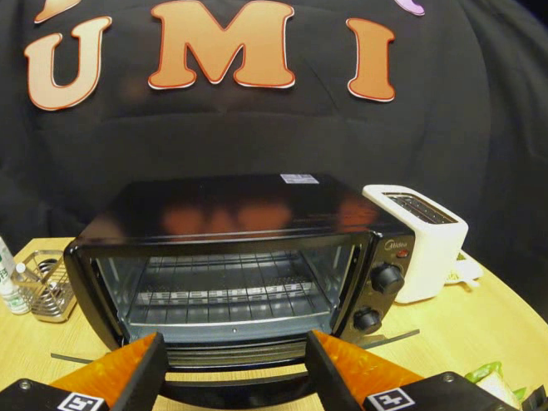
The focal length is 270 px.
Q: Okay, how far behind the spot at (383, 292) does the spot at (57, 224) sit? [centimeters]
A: 39.7 centimetres
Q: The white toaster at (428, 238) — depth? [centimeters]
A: 34.1 centimetres
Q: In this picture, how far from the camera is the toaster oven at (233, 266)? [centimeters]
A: 40.4 centimetres
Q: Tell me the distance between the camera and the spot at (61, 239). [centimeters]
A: 52.5 centimetres
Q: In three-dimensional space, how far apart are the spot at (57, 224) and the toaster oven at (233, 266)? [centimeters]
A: 64.1 centimetres
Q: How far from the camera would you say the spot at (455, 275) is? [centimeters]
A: 44.8 centimetres
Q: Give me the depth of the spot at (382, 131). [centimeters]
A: 70.8 centimetres
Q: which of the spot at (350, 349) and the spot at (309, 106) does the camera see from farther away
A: the spot at (309, 106)
